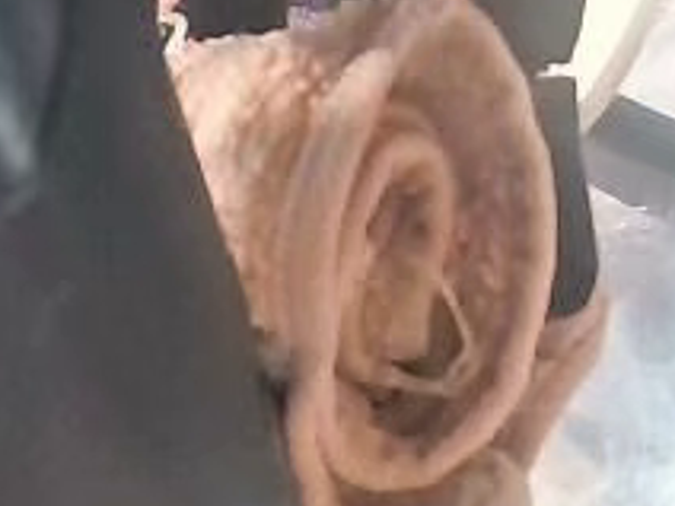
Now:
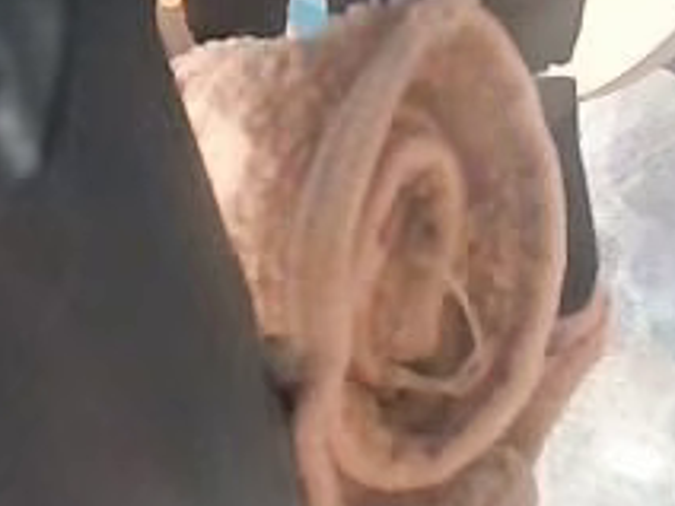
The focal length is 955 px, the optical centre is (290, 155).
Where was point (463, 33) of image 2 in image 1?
moved
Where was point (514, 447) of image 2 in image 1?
on the gripper
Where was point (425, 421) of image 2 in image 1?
moved
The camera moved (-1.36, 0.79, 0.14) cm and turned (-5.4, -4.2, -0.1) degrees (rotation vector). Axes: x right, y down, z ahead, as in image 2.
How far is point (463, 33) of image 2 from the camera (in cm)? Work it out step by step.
Match in image 1: it moved, so can't triangulate
Depth by eye ~ 8.6 cm
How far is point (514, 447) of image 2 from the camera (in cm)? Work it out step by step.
Match in image 1: it moves with the camera, so can't triangulate
Depth by eye ~ 9.4 cm
